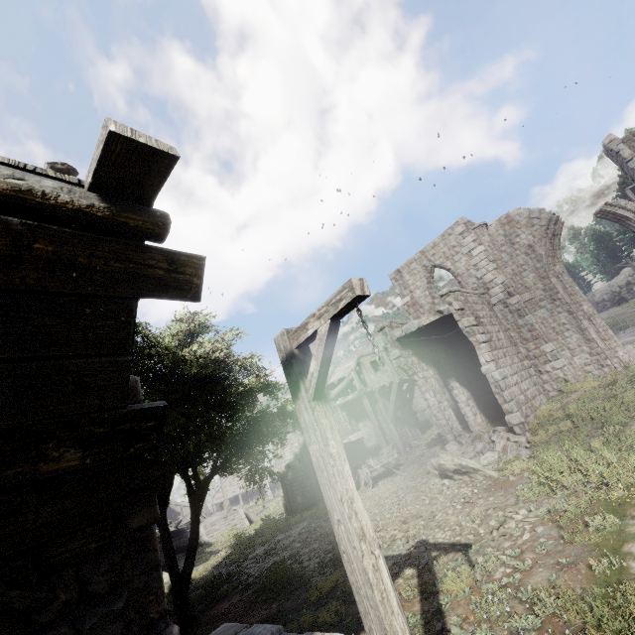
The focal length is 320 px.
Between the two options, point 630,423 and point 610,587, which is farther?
point 630,423

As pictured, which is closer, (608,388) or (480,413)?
(608,388)

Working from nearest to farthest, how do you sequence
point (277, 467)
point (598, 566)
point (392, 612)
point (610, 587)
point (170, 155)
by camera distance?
1. point (170, 155)
2. point (392, 612)
3. point (610, 587)
4. point (598, 566)
5. point (277, 467)

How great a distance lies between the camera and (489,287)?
17.7 m

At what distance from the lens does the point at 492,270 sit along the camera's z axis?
1759 centimetres

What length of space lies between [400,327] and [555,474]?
9.51 meters

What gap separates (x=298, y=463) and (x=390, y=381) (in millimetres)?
9314

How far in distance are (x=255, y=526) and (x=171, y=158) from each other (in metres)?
31.6

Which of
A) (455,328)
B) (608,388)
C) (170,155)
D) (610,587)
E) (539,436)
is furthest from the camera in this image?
(455,328)

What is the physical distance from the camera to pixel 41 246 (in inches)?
86.8

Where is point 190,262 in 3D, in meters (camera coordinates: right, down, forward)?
(-1.22, -0.53, 3.05)

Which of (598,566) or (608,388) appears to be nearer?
(598,566)

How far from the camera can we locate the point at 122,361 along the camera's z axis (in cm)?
278

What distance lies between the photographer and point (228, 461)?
1273 centimetres

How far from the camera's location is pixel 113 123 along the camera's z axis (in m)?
2.14

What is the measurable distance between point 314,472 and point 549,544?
1826 centimetres

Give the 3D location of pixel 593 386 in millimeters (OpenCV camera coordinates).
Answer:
(11878, 2964, 13648)

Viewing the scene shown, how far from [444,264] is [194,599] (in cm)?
2030

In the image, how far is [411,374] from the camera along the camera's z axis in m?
15.4

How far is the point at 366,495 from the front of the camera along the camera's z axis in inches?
625

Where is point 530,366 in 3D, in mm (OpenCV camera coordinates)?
(10735, 2477, 16016)

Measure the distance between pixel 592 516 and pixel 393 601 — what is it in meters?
5.59

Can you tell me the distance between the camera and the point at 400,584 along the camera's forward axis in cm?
677
